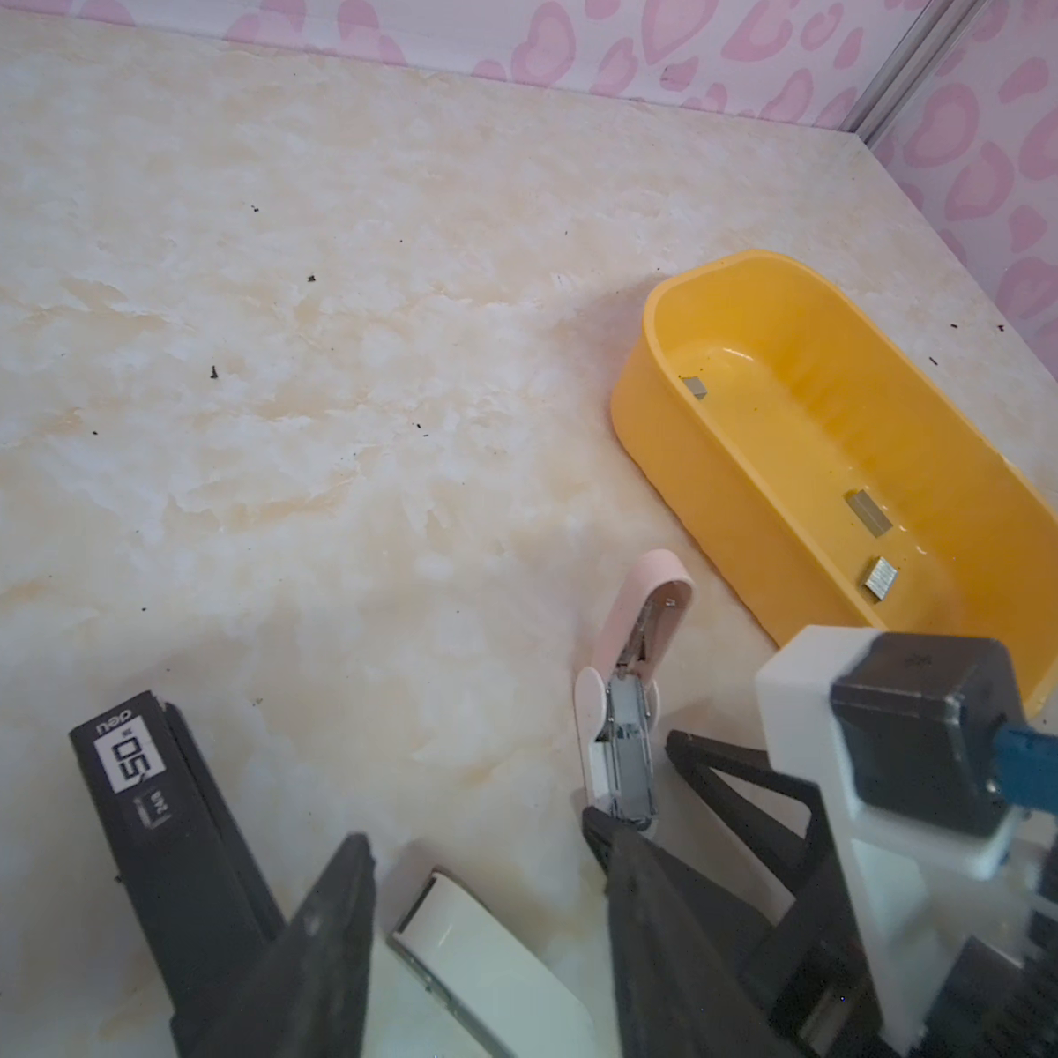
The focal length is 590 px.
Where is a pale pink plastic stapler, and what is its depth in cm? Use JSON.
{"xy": [612, 685], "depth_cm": 23.5}
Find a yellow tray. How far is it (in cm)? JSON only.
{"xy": [818, 416], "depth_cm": 37.9}
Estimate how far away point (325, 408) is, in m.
0.293
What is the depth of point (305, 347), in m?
0.306
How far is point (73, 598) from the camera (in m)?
0.223
